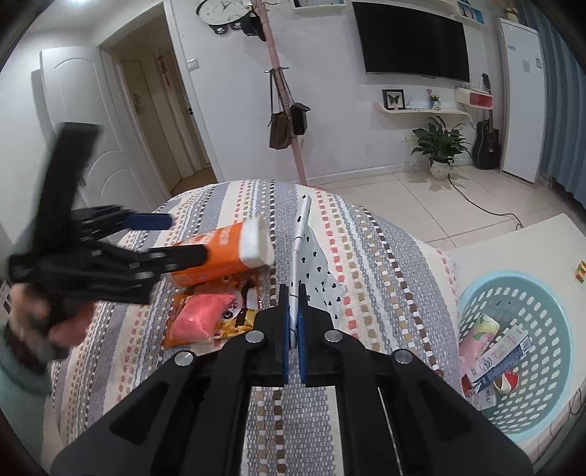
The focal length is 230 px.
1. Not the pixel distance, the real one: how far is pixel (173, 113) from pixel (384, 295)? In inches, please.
Straight line: 136.5 in.
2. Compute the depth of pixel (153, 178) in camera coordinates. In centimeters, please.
It's 201.4 cm away.
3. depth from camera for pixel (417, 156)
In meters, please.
1.714 m, roughly.
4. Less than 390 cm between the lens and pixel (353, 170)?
Yes.
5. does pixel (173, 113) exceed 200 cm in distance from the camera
Yes.
